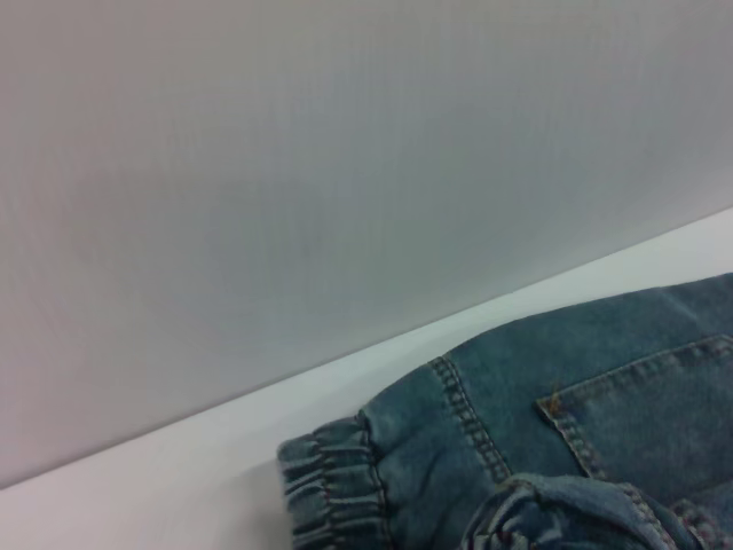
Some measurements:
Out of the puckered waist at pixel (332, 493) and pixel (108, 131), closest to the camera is pixel (108, 131).
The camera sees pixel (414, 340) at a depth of 15.8 in.
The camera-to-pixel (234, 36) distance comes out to 9.0 in.
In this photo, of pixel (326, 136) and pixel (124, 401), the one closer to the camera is pixel (326, 136).
